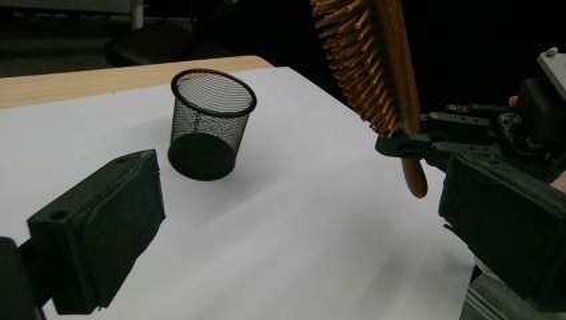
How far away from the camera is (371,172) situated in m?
0.47

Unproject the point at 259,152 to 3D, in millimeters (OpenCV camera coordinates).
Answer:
(-33, -10, 412)

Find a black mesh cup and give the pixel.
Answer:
[208,123]

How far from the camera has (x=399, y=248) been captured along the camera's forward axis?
1.188 ft

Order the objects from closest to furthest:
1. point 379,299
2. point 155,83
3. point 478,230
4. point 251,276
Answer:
point 478,230
point 251,276
point 379,299
point 155,83

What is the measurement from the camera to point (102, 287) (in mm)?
65

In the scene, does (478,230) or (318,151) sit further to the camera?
(318,151)

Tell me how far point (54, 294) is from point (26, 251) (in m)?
0.01

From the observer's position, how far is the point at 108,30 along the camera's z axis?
6.116ft

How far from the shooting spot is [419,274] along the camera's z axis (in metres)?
0.34

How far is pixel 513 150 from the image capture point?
0.712 feet

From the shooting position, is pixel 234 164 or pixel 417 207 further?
pixel 417 207

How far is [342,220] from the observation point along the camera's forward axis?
0.37 meters

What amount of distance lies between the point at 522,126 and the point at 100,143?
16.22 inches

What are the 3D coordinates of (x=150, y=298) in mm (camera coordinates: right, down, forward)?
(-106, 111, 230)

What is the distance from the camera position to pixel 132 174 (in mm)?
77

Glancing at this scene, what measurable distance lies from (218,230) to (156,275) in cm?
7.1

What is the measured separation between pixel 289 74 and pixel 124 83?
1.094 feet
